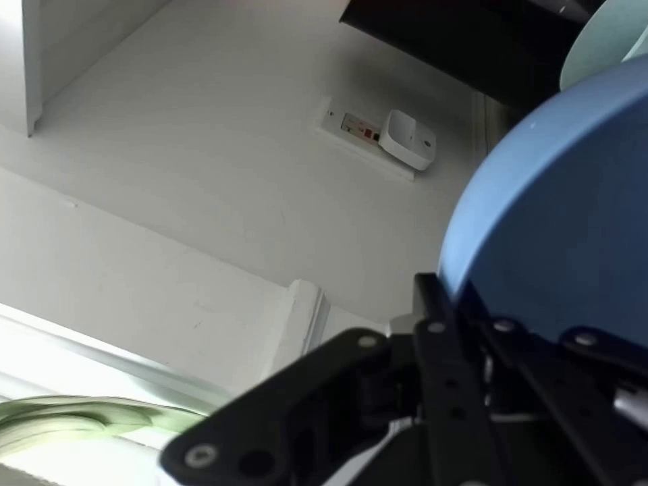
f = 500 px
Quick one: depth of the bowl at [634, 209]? 16.7cm
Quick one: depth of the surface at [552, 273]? 17.8cm
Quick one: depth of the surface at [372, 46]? 66.0cm
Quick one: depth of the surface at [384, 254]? 42.9cm
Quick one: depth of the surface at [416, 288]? 15.8cm
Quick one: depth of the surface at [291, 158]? 46.5cm
